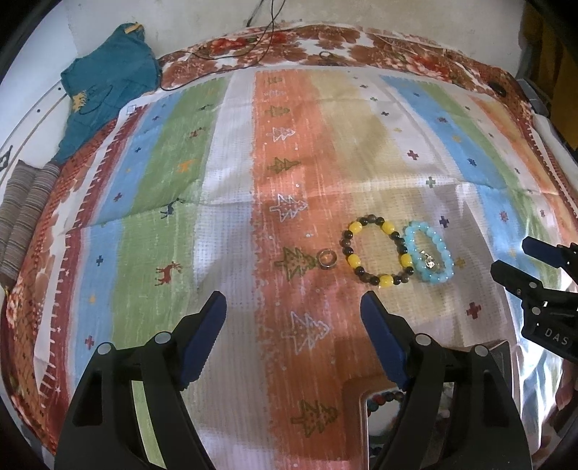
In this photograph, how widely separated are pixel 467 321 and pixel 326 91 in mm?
441

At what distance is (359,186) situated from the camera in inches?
9.94

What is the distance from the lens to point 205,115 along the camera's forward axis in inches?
13.35

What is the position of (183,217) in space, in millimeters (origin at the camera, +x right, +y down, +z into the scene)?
(-127, -24, 236)

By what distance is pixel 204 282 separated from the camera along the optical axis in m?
0.203

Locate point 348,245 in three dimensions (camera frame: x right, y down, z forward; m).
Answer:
(0.057, 0.008, 0.223)

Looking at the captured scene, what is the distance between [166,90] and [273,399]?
696mm

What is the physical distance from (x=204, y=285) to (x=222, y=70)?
571mm

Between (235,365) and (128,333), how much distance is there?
131 millimetres

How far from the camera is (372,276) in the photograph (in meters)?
0.204

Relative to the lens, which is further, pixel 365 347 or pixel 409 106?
pixel 409 106

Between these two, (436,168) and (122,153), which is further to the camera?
(122,153)

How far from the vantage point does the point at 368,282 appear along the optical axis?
20.4 centimetres

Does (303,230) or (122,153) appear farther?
(122,153)

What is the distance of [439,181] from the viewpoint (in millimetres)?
249

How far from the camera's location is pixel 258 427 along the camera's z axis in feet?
0.448

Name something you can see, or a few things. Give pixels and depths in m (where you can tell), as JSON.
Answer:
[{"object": "teal garment", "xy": [108, 87]}, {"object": "light blue bead bracelet", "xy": [429, 259]}, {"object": "cloth", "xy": [231, 224], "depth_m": 0.234}, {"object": "metal tin", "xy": [500, 353]}, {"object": "striped folded fabric", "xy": [22, 217]}, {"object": "small metal ring", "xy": [327, 259]}]

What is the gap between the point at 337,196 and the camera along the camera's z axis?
249 millimetres
